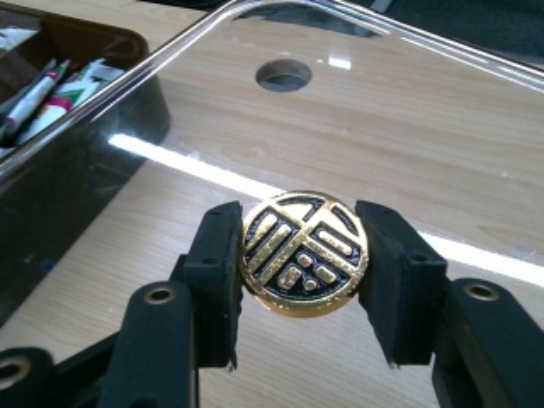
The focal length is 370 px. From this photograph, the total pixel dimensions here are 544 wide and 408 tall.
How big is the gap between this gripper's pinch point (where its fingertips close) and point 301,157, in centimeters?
16.2

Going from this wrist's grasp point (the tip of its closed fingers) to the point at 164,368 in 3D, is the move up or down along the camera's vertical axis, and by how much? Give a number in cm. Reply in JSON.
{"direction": "down", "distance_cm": 1.6}

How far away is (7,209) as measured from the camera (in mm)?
183

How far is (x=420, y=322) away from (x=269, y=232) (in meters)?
0.038

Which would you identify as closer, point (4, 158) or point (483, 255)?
point (4, 158)

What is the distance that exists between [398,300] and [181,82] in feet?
1.006

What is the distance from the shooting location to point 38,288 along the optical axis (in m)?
0.216

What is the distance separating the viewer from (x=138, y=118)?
10.01 inches

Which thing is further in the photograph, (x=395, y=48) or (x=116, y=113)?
(x=395, y=48)

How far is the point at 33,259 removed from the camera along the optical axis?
0.683ft

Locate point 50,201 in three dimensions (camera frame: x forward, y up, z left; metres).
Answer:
(0.207, 0.001, 0.126)

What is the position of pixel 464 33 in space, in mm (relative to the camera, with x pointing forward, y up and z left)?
(1509, 698, -787)

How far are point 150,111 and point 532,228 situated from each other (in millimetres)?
262

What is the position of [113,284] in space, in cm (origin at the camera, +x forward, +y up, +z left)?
(21.6, -4.8, 9.4)

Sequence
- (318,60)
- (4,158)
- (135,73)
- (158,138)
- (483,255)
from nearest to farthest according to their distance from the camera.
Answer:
(4,158) < (483,255) < (135,73) < (158,138) < (318,60)

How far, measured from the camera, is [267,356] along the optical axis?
18.9cm

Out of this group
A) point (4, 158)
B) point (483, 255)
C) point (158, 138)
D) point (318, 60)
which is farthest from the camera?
point (318, 60)

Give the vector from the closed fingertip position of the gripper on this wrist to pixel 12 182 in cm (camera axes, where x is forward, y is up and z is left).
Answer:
(7.0, 1.7, 13.7)

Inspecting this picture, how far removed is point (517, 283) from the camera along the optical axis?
20.7cm

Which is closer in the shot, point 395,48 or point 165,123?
point 165,123

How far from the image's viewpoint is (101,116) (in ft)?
0.733

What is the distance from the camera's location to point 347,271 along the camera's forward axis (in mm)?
83

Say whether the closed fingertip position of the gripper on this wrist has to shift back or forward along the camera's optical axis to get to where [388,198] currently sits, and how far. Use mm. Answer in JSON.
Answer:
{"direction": "forward", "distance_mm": 131}

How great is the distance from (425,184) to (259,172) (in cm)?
11.3

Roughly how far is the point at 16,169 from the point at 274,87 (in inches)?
8.09

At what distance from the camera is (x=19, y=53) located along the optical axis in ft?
0.939
